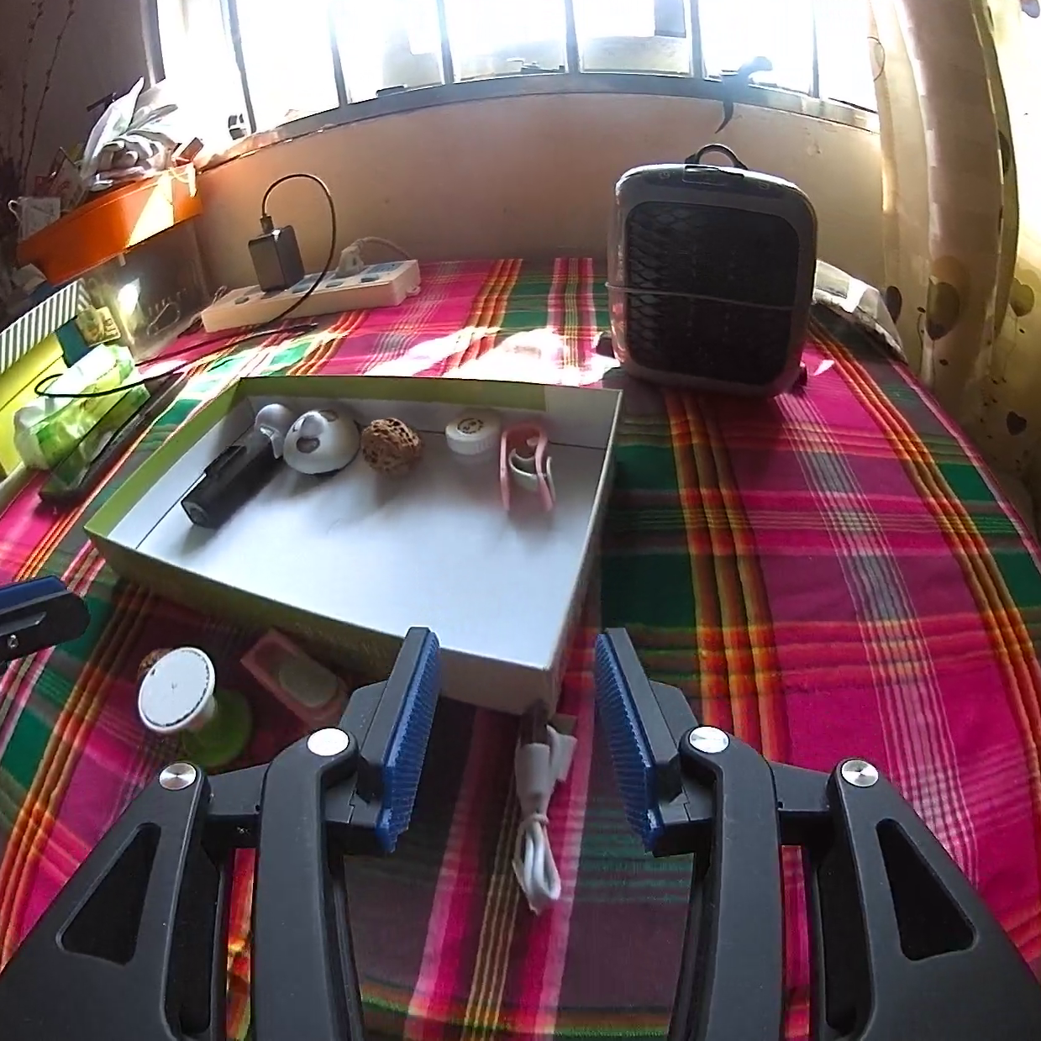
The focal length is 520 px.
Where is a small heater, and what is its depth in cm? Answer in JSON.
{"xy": [713, 276], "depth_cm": 23.5}
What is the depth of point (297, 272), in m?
0.488
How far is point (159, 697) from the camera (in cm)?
13.5
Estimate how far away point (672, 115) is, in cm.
41.3
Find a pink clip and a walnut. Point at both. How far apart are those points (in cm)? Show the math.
Pink clip: pixel (526, 474), depth ≈ 22.5 cm
Walnut: pixel (390, 444), depth ≈ 23.5 cm
Gap in the image plane ≈ 6.5 cm
Depth gap = 23.5 - 22.5 = 1.0 cm
Distance = sqrt(gap in the image plane^2 + depth gap^2) = sqrt(6.5^2 + 1.0^2) = 6.6 cm
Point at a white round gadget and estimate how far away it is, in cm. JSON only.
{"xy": [318, 444], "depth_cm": 25.6}
